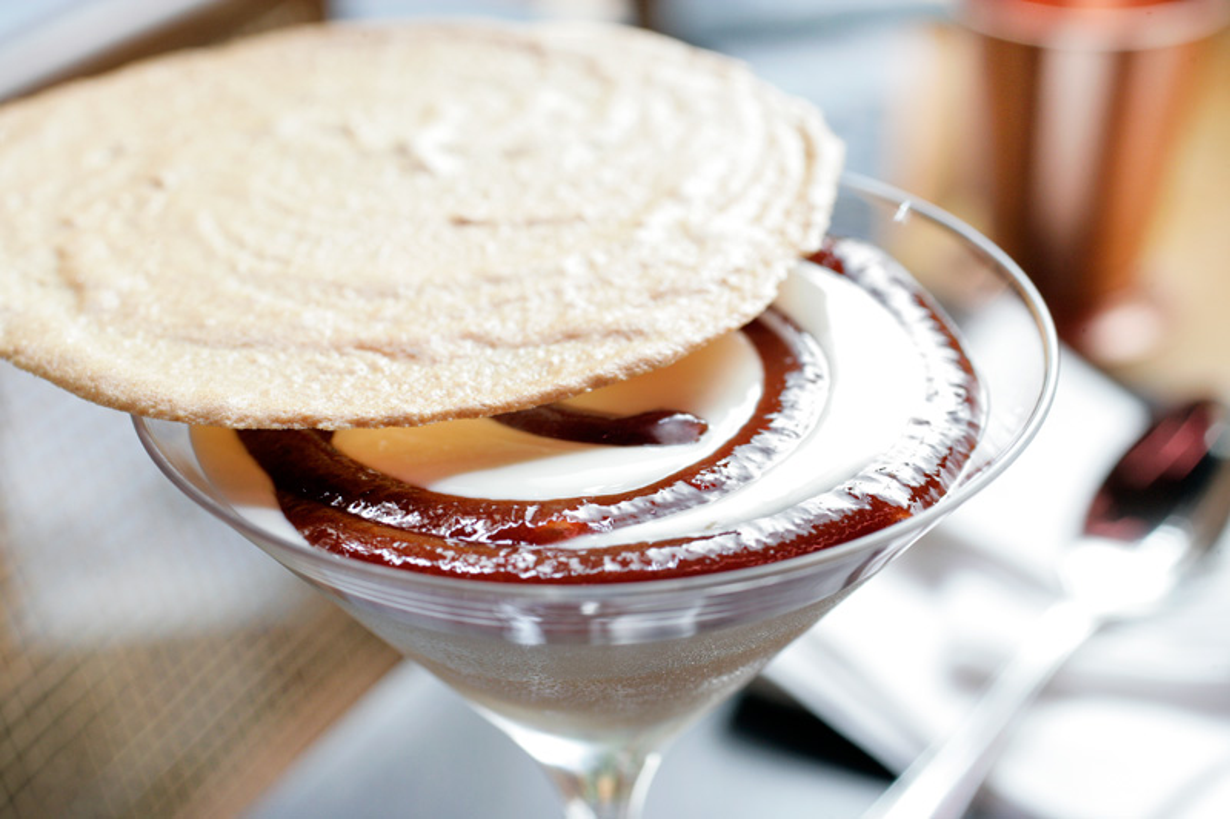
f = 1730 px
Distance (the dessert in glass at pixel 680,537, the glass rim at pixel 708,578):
0.4 in
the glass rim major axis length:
3.7 in
